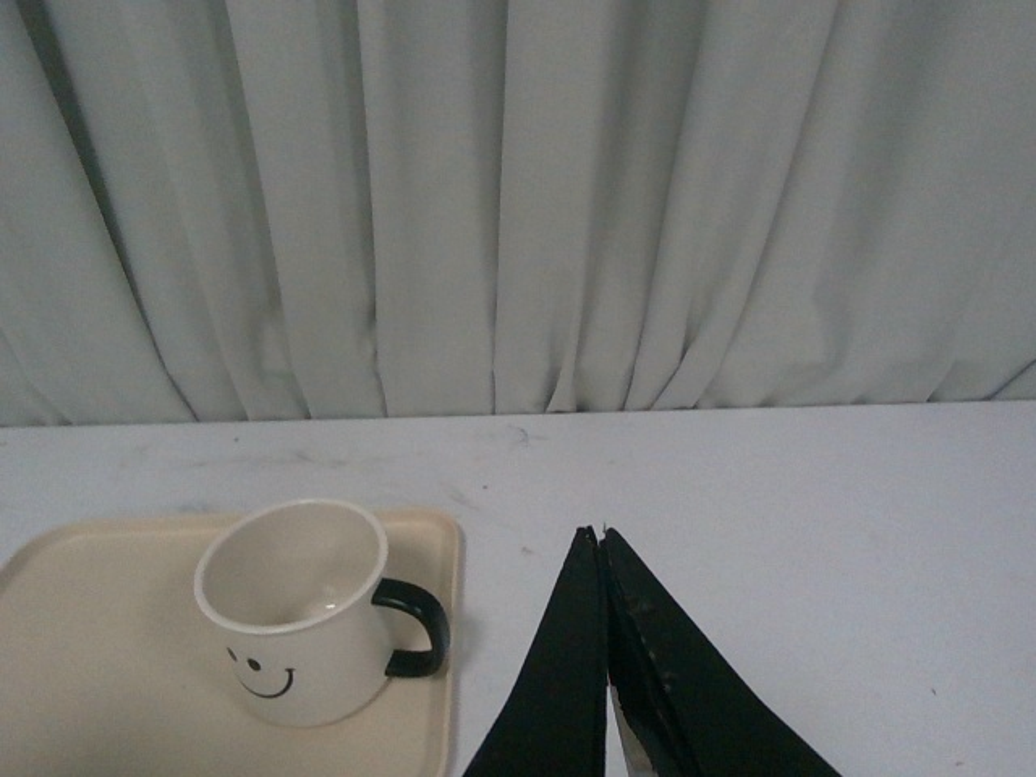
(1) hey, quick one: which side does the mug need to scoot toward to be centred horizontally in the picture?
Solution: right
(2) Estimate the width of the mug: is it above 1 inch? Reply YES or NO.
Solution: YES
